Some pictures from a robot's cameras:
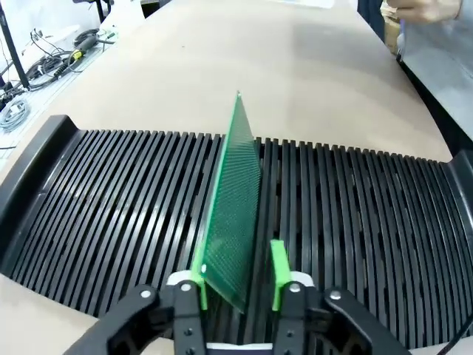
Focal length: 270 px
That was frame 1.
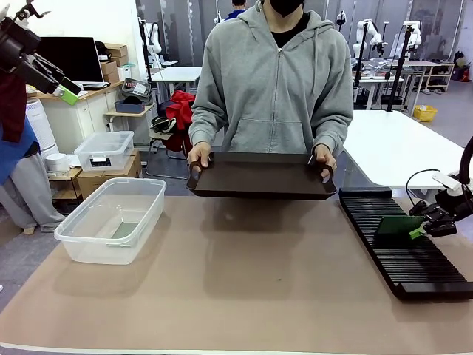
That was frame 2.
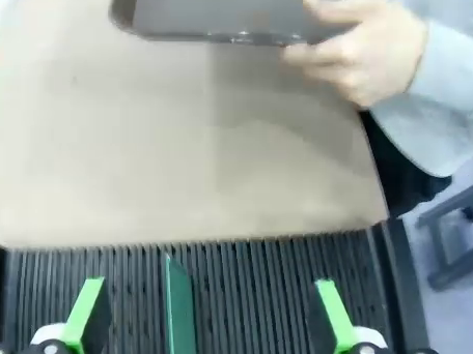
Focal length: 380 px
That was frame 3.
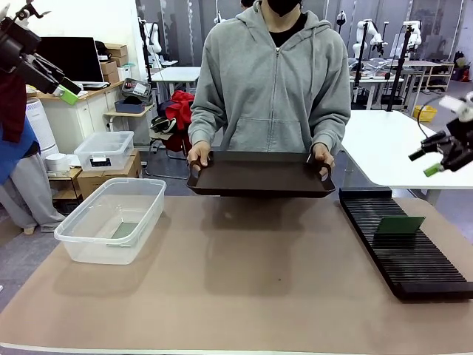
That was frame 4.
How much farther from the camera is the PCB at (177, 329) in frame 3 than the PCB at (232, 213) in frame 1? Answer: 15.4 cm
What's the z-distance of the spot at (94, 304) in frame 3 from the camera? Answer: about 11.1 cm
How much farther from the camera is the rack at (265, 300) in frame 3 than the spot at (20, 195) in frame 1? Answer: 18.2 cm
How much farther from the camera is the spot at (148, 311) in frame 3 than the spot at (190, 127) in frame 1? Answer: 6.4 cm
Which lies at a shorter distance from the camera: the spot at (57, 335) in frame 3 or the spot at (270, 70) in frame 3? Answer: the spot at (57, 335) in frame 3
